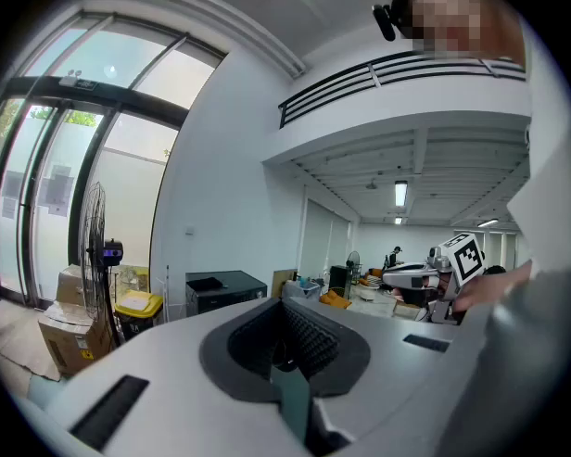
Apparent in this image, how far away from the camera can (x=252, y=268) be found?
186.3cm

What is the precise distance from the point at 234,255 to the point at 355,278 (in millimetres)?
3965

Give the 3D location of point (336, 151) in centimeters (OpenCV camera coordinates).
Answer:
(73.7, -109.8, 179.6)

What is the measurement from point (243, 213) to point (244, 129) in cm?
118.3

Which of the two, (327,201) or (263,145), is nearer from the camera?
(263,145)

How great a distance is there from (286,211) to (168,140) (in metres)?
1.991

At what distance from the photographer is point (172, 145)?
48.49 inches

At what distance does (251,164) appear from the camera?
70.37 inches

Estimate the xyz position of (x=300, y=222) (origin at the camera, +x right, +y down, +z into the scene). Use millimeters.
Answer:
(288, -123, 2638)

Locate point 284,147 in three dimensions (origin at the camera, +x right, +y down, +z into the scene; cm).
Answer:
(-1.5, -103.0, 164.5)

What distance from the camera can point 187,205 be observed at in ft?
4.104

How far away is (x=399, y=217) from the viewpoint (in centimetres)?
385.4

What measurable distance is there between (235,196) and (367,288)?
423.4cm

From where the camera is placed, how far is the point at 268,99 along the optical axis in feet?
6.265

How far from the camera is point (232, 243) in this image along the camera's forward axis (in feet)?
5.362

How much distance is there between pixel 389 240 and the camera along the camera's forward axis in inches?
182.56

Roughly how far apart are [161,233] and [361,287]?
4741 mm

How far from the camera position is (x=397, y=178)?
80.25 inches

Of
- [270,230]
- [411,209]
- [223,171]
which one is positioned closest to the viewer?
[223,171]

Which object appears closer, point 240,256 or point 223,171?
point 223,171

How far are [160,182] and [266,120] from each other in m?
1.786

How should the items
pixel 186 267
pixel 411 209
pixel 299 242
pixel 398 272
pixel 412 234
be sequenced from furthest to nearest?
pixel 412 234 > pixel 411 209 > pixel 299 242 > pixel 186 267 > pixel 398 272

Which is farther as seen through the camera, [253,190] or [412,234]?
[412,234]
